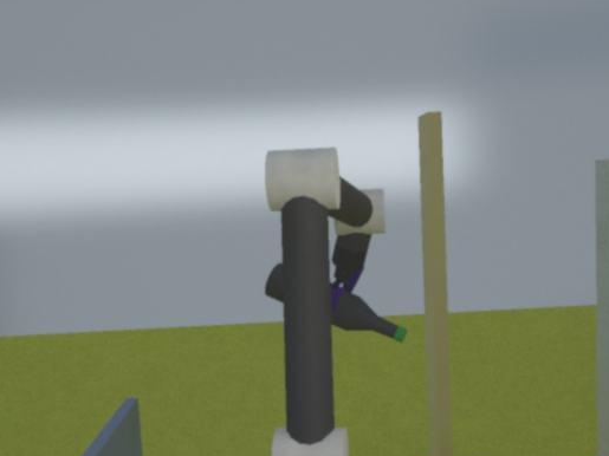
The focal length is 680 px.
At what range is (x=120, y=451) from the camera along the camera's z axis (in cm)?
101.1

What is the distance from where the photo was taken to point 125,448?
104.3 cm

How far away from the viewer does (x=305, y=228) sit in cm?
90.8

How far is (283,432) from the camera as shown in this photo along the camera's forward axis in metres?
0.906

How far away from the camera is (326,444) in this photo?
880mm
